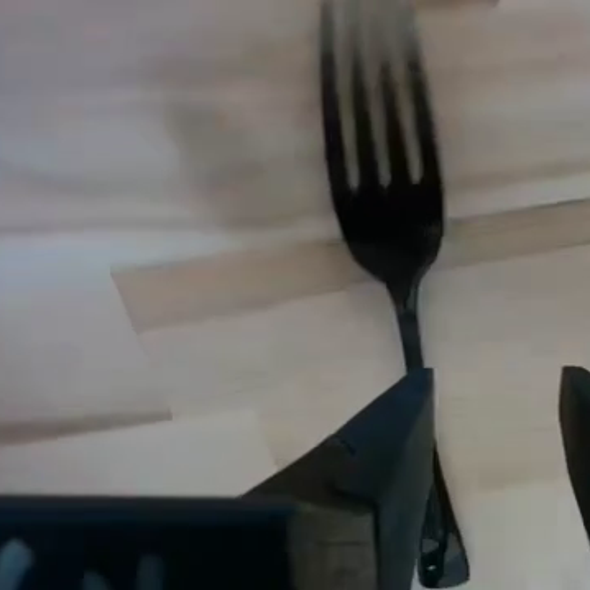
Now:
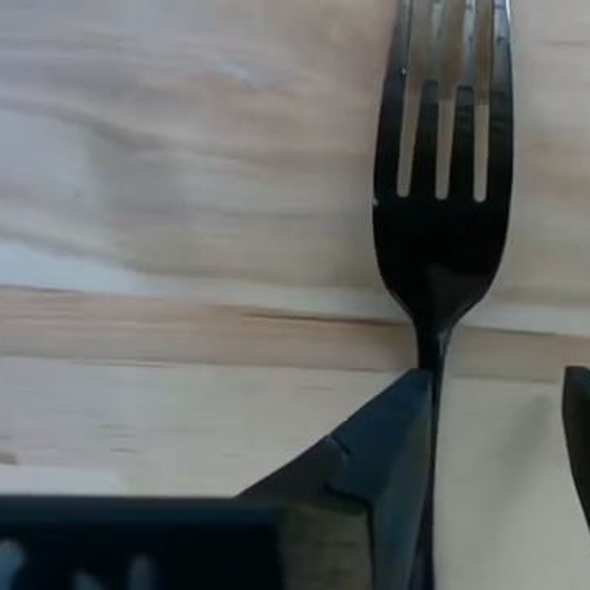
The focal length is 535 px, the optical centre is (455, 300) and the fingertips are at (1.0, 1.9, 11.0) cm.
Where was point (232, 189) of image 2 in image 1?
[289, 138]
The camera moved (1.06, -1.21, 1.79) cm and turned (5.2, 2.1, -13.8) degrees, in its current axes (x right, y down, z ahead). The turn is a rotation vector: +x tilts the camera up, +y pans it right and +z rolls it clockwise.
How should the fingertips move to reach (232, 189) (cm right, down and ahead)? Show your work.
Same point in image 1: (289, 138)
Lens distortion: small
Corrected for the turn = (289, 138) rotated by (-5.2, -2.1, 13.8) degrees = (309, 152)
Parallax in x = 309 - 232 = 77 px
Pixels from centre = 309 - 455 = -146 px
Depth = (focal length · move right - pixels from centre · move ahead) / parallax = (535 · 1.06 - (-146) · 1.79) / 77 = (567.1 - (-261.34)) / 77 = 828.44 / 77 = 10.8 cm
Right of the camera = (x - centre x) · depth / focal length = (232 - 455) · 10.8 / 535 = -4.5 cm
Down from the camera = (y - centre y) · depth / focal length = (189 - 300) · 10.8 / 535 = -2.2 cm
Offset = (right, down, depth) - fingertips = (-4.5, -2.2, 10.8) - (1.0, 1.9, 11.0) = (-5.5, -4.1, -0.2) cm
Would closing now pinch that exact spot? no
